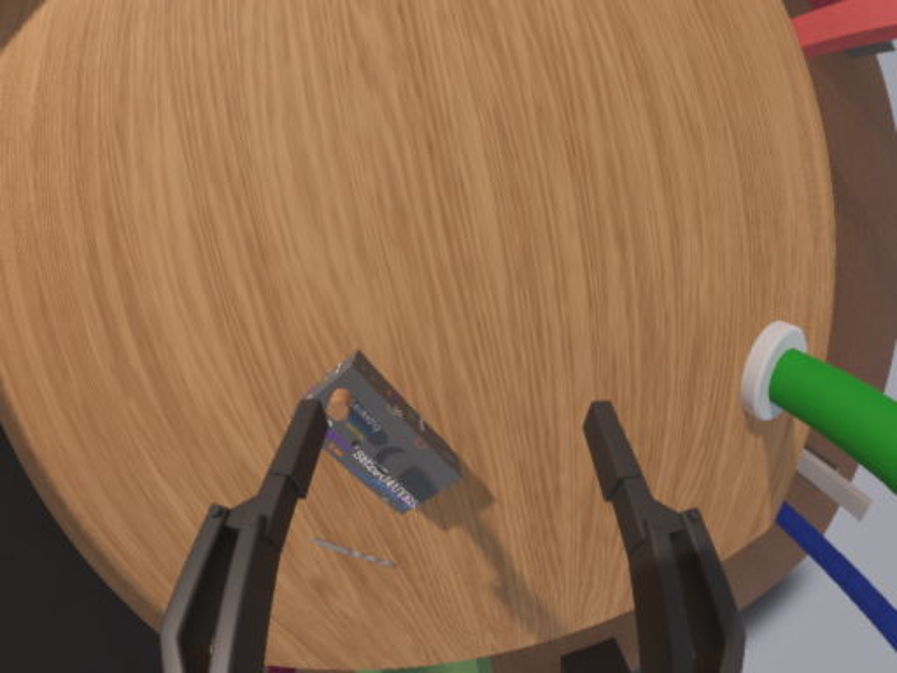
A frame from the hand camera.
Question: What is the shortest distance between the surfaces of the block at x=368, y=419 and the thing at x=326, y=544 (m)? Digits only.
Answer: 0.08

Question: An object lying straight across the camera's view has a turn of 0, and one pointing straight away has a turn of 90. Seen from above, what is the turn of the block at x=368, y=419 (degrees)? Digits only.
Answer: 52

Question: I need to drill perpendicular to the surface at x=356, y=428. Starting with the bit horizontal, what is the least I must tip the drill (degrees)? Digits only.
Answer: 90

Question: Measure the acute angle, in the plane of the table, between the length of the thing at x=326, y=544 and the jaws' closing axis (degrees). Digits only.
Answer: 28

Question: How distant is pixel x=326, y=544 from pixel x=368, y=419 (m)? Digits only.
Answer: 0.13

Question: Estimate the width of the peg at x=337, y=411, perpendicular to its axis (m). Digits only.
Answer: 0.01

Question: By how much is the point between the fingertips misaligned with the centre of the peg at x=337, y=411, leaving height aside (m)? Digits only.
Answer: 0.05

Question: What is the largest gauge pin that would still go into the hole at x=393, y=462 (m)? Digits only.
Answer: 0.02

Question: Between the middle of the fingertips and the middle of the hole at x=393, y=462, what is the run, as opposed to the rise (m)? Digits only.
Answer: 0.06

